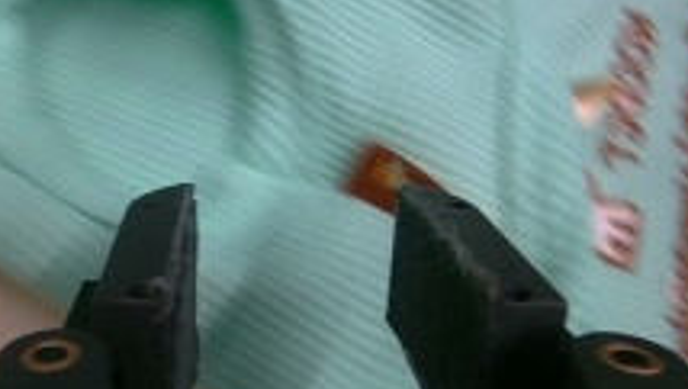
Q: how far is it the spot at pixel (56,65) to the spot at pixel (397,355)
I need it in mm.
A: 77
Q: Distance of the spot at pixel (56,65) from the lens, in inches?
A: 4.6
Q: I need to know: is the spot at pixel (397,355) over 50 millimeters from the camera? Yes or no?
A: yes
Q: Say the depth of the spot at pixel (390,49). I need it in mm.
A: 131
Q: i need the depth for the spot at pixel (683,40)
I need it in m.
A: 0.187
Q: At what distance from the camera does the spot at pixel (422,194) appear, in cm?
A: 9.8
